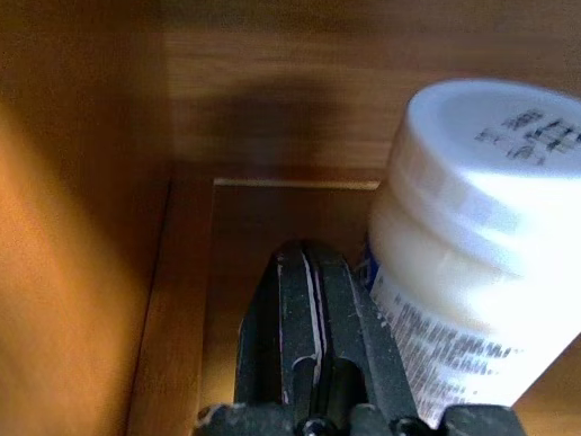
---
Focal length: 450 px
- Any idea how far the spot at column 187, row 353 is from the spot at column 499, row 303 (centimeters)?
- It comes to 10.4 centimeters.
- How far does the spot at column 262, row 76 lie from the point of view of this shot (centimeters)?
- 20.7 centimeters from the camera.
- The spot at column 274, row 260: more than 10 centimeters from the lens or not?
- No.
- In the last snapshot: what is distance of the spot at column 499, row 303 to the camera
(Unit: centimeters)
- It's roughly 8.0 centimeters from the lens.
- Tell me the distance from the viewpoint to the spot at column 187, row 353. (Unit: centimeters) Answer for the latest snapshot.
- Around 14.8 centimeters.
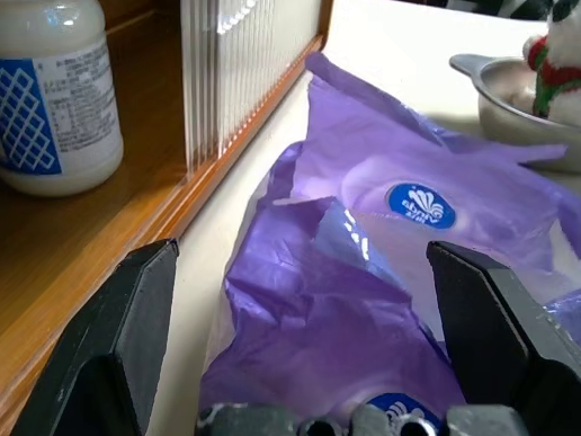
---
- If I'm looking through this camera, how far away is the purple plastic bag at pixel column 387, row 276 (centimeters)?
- 11.6 centimeters, roughly.
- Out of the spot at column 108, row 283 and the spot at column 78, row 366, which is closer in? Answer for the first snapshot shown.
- I'd say the spot at column 78, row 366.
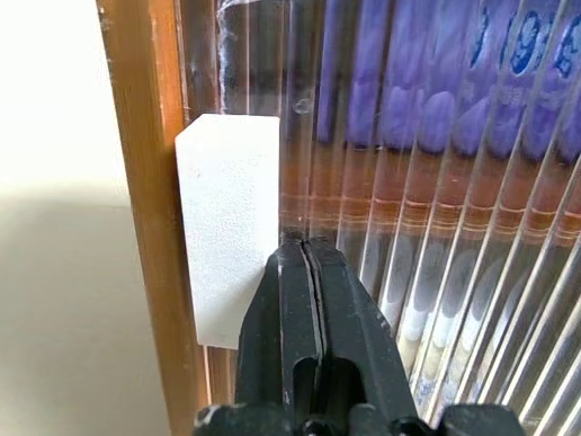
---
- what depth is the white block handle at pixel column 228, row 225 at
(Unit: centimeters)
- Approximately 9.8 centimeters.
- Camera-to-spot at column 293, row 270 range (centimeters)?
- I'd say 9.2 centimeters.
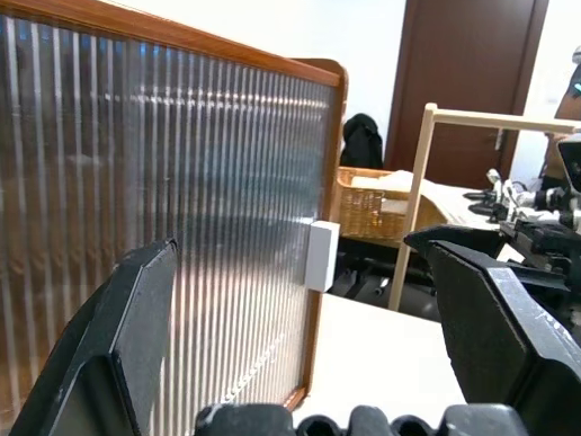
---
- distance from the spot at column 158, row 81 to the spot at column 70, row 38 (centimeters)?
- About 5.0 centimeters apart.
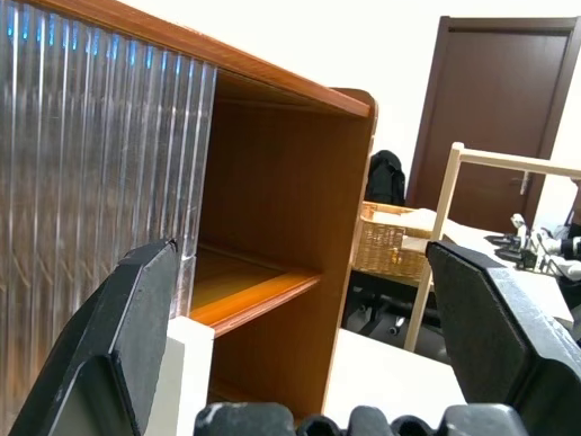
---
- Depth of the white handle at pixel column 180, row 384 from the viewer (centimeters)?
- Roughly 21.5 centimeters.
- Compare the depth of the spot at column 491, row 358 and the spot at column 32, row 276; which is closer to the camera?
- The spot at column 491, row 358 is in front.
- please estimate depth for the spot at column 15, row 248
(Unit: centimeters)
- 16.3 centimeters or so.
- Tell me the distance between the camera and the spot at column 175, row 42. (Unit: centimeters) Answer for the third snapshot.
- The spot at column 175, row 42 sits about 9.6 centimeters away.
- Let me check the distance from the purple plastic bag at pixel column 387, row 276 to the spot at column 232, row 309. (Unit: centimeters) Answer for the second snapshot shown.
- Around 4.1 centimeters.
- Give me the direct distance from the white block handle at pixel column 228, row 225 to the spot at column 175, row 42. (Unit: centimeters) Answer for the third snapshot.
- They're about 4.1 centimeters apart.
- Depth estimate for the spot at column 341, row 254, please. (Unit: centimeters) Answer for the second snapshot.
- Roughly 12.1 centimeters.
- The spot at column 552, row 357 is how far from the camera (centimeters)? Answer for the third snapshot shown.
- About 13.0 centimeters from the camera.
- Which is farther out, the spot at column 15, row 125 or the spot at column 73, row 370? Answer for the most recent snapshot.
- My answer is the spot at column 15, row 125.
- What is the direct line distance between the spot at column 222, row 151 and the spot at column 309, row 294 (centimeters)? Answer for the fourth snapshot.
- My estimate is 21.1 centimeters.
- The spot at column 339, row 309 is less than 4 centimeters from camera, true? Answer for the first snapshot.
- No.
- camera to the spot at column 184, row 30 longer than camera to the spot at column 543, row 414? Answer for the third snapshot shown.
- No.
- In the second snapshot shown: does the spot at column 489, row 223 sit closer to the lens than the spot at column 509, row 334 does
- No.
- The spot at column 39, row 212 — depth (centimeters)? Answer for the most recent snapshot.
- The depth is 16.9 centimeters.
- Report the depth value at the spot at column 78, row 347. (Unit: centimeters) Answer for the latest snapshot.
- It's about 7.0 centimeters away.
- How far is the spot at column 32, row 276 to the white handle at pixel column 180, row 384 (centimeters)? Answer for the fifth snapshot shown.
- About 8.8 centimeters apart.
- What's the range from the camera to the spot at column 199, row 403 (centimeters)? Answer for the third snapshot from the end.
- Roughly 13.3 centimeters.
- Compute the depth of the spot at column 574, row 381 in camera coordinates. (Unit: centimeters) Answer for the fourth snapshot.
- Somewhere near 6.6 centimeters.
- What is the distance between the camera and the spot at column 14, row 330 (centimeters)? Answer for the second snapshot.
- The depth is 15.1 centimeters.
